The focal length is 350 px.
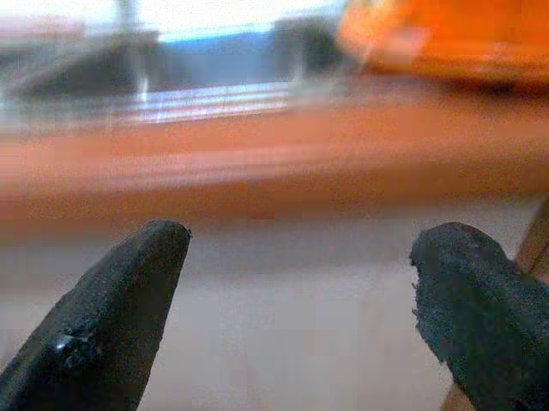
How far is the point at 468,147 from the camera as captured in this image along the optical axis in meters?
0.16

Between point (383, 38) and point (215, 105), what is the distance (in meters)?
0.11

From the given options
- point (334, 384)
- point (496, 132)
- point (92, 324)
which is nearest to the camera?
point (92, 324)

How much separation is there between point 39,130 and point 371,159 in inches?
7.52

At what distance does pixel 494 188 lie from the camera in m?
0.18

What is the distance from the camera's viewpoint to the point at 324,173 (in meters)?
0.17

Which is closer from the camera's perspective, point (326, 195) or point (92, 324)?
point (92, 324)

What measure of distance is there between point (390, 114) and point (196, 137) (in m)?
0.10

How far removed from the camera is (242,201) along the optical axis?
17.2 cm

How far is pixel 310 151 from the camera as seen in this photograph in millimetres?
163

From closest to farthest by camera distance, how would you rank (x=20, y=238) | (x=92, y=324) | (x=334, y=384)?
(x=92, y=324) → (x=20, y=238) → (x=334, y=384)

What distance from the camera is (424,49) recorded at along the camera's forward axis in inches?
7.71

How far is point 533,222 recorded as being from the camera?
0.20 m

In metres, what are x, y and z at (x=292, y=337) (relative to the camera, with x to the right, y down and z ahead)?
(0.015, 0.107, 0.273)

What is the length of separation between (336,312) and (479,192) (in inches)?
5.18

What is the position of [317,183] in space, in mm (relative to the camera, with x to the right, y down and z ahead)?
(21, -9, 168)

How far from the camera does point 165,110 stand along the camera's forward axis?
211 millimetres

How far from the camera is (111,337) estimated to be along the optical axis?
0.06m

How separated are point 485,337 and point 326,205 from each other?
112 millimetres

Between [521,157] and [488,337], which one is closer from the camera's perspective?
[488,337]

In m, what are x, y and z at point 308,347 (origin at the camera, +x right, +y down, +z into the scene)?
(0.028, 0.118, 0.282)

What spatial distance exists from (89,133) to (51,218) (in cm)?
5.1

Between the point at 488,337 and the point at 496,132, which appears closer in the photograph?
the point at 488,337
